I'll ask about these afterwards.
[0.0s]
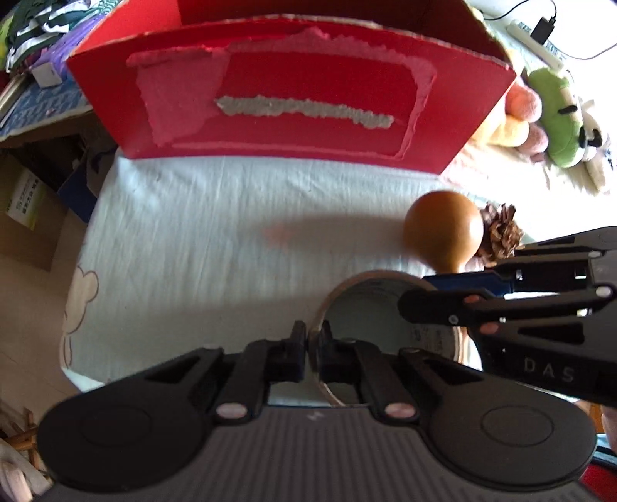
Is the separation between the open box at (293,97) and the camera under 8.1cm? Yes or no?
no
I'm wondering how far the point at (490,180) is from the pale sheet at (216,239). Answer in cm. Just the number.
26.3
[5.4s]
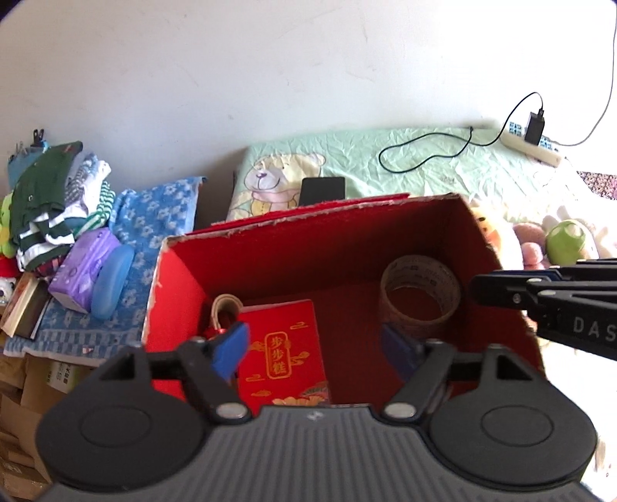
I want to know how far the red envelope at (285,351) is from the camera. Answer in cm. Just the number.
25.8
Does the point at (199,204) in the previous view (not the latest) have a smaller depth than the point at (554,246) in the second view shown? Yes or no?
yes
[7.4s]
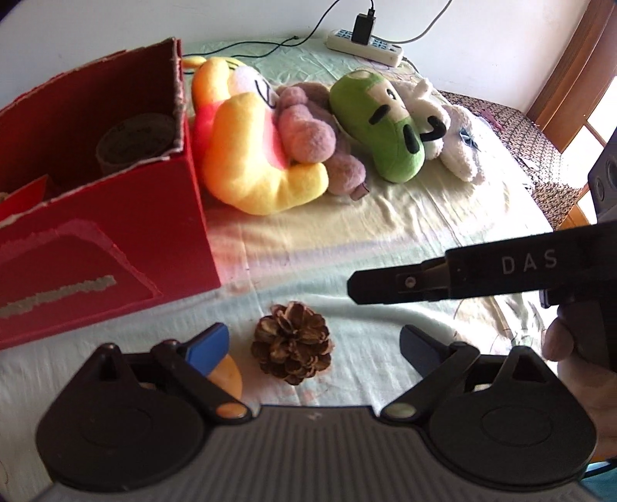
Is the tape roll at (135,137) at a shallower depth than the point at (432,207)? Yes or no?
yes
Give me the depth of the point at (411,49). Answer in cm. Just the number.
63.6
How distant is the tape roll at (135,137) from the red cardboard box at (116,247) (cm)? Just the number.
17.9
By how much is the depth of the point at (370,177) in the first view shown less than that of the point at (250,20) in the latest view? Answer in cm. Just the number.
23.0
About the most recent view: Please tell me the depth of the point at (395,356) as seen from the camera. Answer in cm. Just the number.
20.8
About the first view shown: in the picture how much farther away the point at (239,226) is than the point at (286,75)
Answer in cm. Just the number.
6.8
